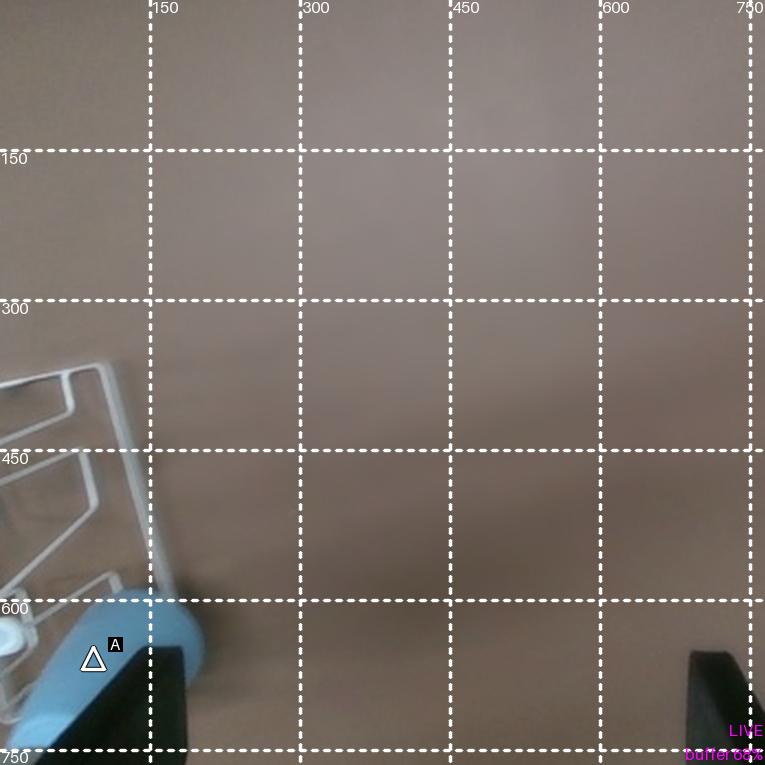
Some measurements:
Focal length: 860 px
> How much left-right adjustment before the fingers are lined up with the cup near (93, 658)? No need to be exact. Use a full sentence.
The lateral move that lines the hand up with the cup near (93, 658) is 22 centimeters to the left.
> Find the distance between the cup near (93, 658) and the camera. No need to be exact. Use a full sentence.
The photo places the cup near (93, 658) at a depth of 48 centimeters.
